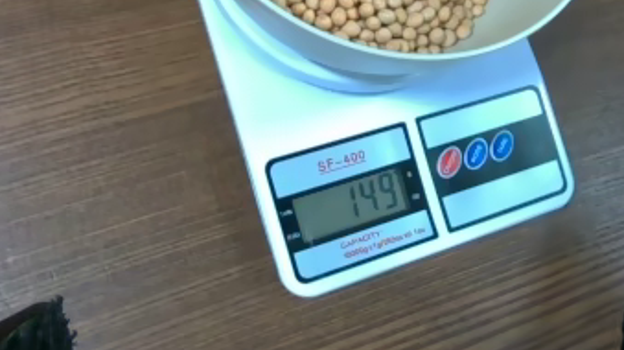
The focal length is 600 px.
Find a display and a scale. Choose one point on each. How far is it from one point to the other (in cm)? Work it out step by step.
Display: at (337, 209), depth ≈ 26.5 cm
Scale: at (404, 164), depth ≈ 27.5 cm
Offset in the image plane ≈ 3.5 cm
Depth offset = 27.5 - 26.5 = 1.0 cm
Straight-line distance = √(offset in the image plane² + depth offset²) = √(3.5² + 1.0²) = 3.6 cm
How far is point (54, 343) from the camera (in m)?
0.091
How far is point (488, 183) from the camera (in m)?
0.285
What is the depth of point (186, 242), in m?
0.263
